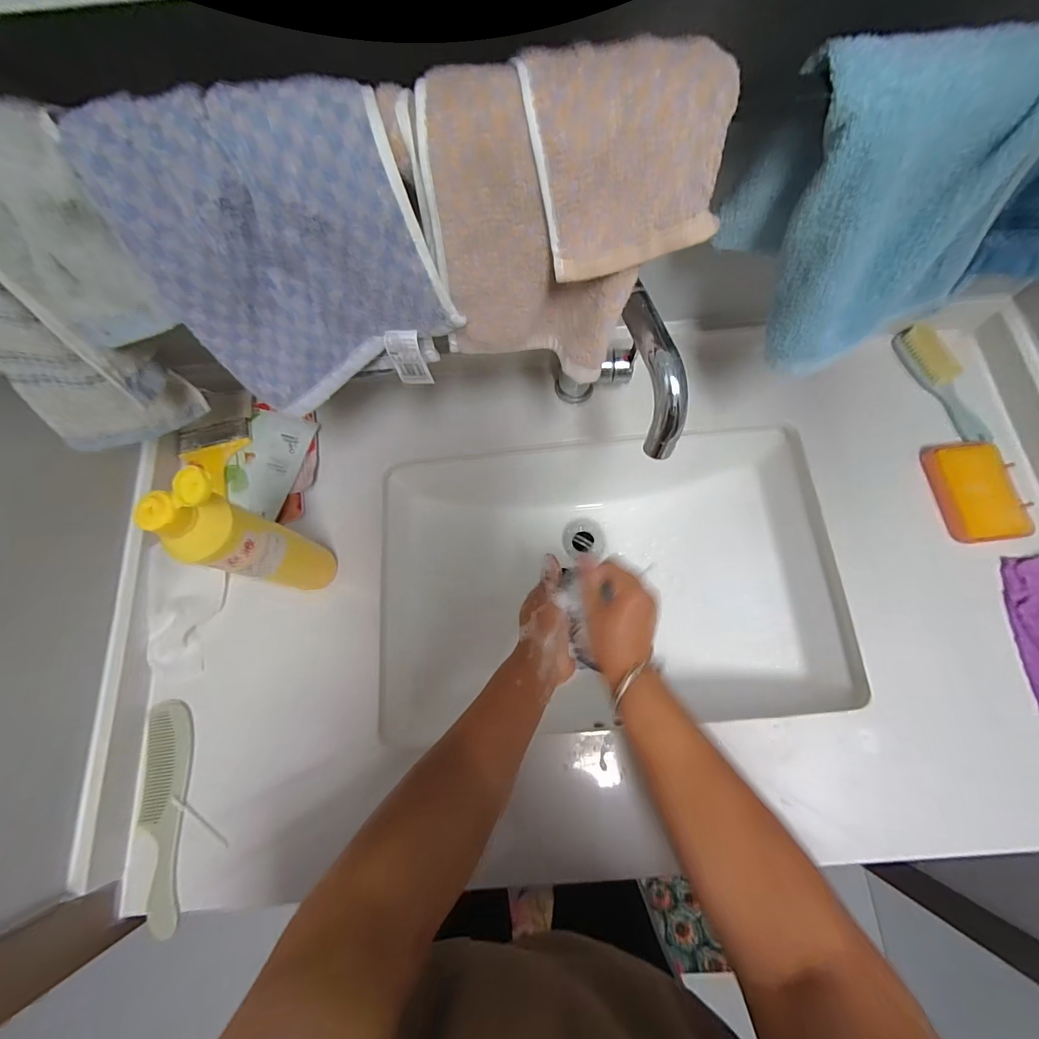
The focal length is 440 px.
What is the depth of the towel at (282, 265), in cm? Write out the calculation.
Opposite edges: (124, 94), (308, 413)
True size ≈ 24.0 cm
Size in the image = √((308 − 124)² + (413 − 94)²) = 368 px
Distance = focal length × true size ÷ size in the image = 440 × 24.0 ÷ 368 = 28.7 cm
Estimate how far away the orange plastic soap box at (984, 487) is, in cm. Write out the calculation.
Opposite edges: (956, 442), (997, 541)
True size ≈ 12.3 cm
Size in the image = √((997 − 956)² + (541 − 442)²) = 107 px
Distance = focal length × true size ÷ size in the image = 440 × 12.3 ÷ 107 = 50.6 cm
